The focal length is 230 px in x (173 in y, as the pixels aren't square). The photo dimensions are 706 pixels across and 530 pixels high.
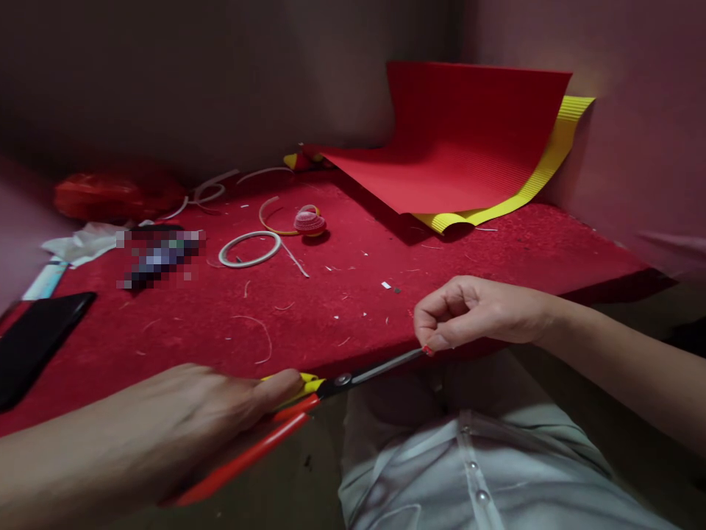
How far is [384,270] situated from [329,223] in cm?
15.9

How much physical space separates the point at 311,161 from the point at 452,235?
0.390 meters

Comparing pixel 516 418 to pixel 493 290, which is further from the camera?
pixel 516 418

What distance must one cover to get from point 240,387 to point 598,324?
0.237m

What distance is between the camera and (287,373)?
168 millimetres

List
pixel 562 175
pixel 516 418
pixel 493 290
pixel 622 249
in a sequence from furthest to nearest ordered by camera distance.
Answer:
pixel 516 418
pixel 562 175
pixel 622 249
pixel 493 290

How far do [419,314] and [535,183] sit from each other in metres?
0.312

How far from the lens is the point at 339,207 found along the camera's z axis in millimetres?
412

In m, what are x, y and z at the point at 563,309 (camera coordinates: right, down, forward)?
(0.143, 0.041, 0.133)

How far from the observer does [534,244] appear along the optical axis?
0.254 metres

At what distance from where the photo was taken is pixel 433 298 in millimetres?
171

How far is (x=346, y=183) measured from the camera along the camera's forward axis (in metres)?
0.453

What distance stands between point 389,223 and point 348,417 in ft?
1.536

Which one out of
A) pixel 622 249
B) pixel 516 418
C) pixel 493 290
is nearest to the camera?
pixel 493 290

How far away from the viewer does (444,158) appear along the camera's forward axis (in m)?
0.412

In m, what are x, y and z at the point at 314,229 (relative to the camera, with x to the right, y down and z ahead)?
(-0.050, -0.066, 0.345)

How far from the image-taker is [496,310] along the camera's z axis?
0.431 feet

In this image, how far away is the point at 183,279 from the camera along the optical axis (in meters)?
0.375

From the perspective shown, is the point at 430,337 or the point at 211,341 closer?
the point at 430,337

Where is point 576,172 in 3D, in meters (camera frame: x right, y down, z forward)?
(0.278, -0.155, 0.240)

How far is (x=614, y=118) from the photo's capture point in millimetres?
185

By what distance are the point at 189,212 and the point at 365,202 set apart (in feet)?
1.090
